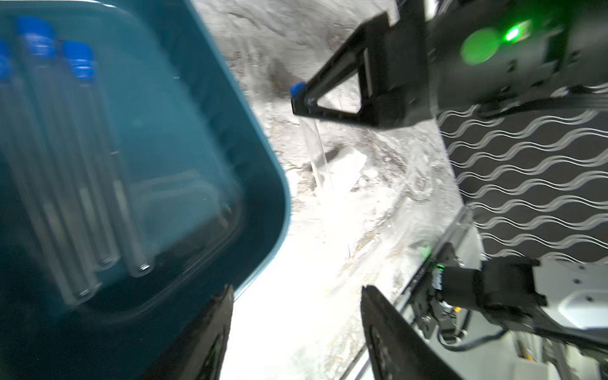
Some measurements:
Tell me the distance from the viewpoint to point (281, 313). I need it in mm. 217mm.
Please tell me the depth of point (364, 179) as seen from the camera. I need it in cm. 33.4cm.
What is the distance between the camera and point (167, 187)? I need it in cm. 17.6cm.
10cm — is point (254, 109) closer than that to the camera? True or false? False.
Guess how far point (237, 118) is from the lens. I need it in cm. 17.3cm.
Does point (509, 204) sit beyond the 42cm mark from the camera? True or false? True.
